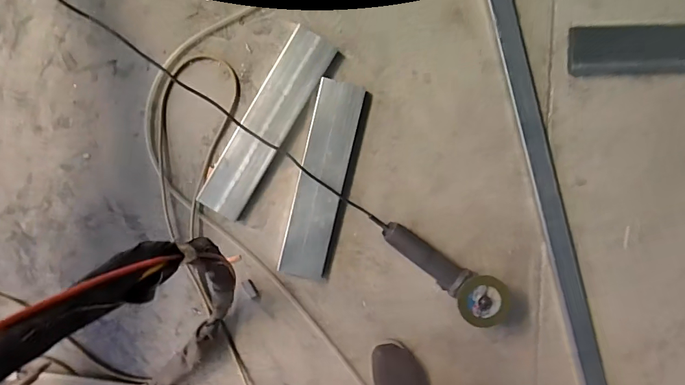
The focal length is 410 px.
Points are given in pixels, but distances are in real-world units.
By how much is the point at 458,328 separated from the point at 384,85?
0.582 meters

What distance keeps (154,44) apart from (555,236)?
3.247 feet

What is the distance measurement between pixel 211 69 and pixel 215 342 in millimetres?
629

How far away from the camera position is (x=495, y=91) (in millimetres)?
929

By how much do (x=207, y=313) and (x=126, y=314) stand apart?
19.3 centimetres

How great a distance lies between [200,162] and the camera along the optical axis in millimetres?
928

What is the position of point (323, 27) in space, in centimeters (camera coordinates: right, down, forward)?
(-4.3, -36.8, 92.3)

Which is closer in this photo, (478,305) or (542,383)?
(478,305)

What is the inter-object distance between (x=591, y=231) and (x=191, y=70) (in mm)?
990

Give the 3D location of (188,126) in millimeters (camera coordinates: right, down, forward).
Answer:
(-343, -147, 923)

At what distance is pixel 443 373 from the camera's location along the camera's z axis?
3.167 ft

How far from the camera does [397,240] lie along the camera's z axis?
2.962ft

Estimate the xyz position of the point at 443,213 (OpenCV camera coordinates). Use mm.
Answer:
(231, 48, 950)

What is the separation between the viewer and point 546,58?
37.10 inches

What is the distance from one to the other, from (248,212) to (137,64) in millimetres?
396

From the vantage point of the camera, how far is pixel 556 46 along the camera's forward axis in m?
0.936

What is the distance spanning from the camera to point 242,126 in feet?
2.897

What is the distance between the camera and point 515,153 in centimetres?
94.4

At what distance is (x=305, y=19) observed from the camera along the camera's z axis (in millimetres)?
915
